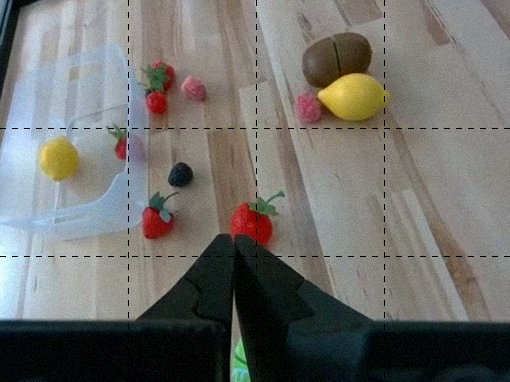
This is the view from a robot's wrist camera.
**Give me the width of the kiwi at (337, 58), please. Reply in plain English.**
Something like 1.5 in.

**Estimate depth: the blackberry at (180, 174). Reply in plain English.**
Depth: 13.8 in.

